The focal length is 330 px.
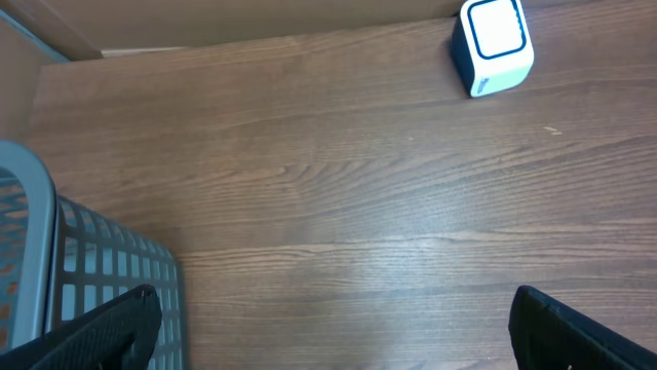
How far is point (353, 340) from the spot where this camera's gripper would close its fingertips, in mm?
388

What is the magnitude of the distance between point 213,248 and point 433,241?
0.323 m

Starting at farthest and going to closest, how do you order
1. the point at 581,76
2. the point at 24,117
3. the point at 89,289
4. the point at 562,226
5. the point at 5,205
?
the point at 24,117, the point at 581,76, the point at 562,226, the point at 5,205, the point at 89,289

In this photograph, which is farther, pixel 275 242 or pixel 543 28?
pixel 543 28

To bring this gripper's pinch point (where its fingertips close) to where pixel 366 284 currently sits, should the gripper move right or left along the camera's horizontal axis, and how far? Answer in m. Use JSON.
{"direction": "right", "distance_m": 0.051}

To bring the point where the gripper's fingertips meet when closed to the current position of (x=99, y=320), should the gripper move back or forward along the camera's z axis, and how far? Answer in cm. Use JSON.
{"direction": "back", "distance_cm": 2.3}

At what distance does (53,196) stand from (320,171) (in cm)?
33.8

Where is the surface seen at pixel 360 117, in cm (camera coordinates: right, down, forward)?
(4.8, -11.1, 54.1)

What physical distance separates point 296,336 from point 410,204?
244 millimetres

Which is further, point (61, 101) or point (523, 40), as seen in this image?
point (61, 101)

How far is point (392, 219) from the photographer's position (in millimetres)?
486

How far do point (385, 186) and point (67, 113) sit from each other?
0.584 metres

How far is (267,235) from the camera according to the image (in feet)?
1.628

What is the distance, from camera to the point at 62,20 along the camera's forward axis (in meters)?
0.622

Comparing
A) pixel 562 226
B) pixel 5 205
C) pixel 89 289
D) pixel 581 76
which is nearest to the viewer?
pixel 89 289

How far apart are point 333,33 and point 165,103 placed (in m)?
0.322

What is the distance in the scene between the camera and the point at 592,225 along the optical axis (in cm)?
45.8

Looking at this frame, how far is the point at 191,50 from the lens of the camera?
0.616 metres

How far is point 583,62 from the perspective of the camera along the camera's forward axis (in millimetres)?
535

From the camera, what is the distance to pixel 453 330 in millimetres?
435

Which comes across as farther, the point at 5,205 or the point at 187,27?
the point at 187,27

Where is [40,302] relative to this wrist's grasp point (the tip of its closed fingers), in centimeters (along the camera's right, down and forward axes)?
(-18.7, 4.2, 11.8)

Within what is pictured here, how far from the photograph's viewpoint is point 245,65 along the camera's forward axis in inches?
23.38

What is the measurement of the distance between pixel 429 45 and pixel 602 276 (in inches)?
16.91

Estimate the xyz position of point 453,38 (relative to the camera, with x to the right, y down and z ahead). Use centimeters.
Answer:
(19.6, -23.6, 53.2)

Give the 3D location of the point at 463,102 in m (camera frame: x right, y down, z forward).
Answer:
(0.212, -0.134, 0.532)

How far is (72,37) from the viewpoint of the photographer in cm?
65.9
